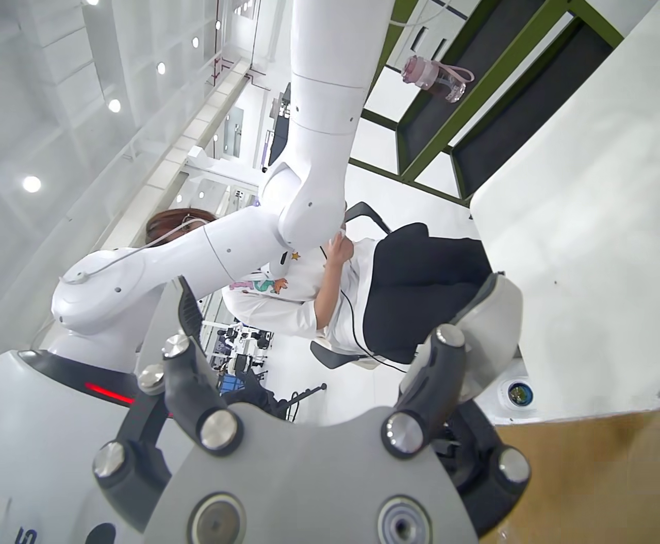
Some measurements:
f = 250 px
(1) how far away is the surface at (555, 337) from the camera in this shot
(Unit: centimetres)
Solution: Approximately 24.8 centimetres.
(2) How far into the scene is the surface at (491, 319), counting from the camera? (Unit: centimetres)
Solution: Around 7.4 centimetres.
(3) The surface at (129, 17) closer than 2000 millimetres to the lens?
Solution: No
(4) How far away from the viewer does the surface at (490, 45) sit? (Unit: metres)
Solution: The camera is 0.627 metres from the surface at (490, 45).
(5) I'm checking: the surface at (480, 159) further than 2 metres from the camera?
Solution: No
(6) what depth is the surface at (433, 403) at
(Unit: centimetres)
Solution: Roughly 6.4 centimetres.
